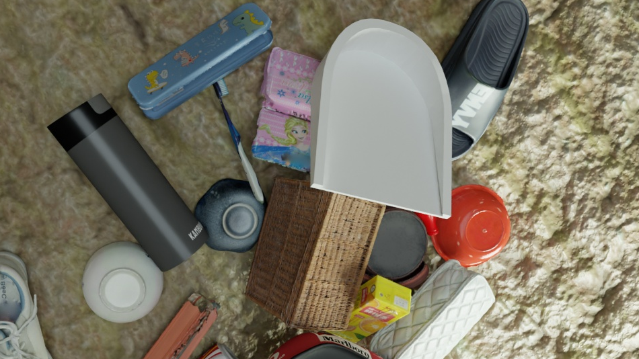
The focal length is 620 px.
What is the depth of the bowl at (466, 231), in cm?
93.3
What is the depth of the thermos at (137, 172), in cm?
81.7
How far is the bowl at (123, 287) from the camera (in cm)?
84.5
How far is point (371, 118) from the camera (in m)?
0.778
